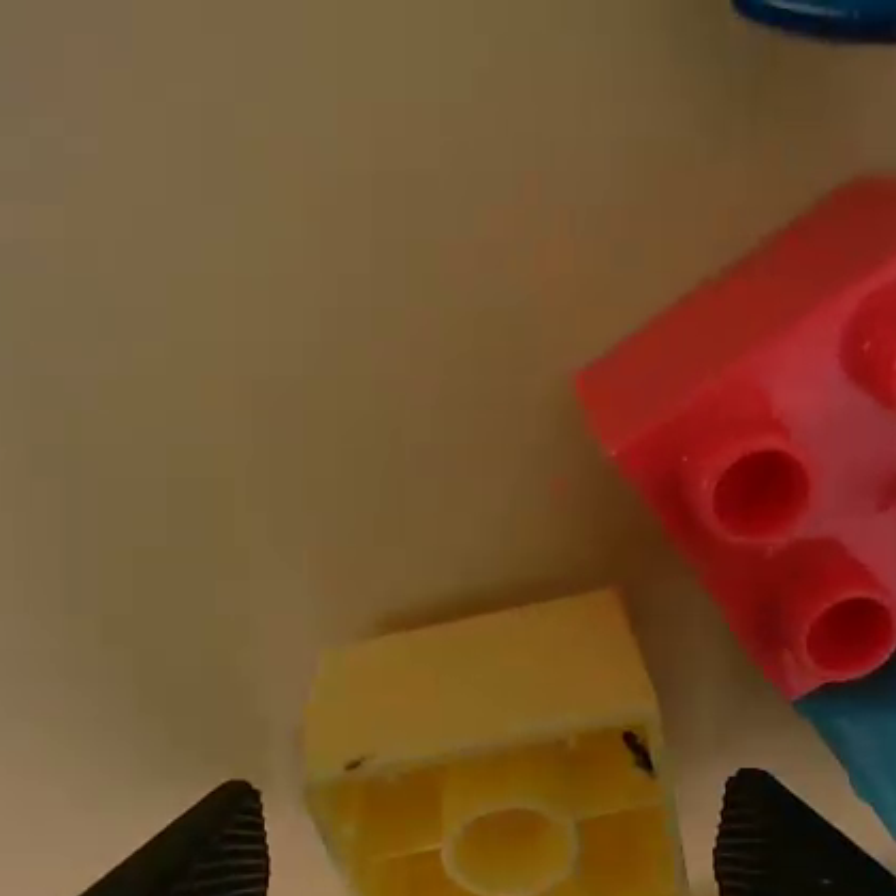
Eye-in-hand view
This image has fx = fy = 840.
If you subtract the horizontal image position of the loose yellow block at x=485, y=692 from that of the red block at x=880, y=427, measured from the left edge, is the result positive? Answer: Yes
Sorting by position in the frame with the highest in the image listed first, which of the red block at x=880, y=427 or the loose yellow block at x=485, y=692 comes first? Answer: The red block
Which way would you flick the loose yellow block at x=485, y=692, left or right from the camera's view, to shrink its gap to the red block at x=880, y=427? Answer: Right
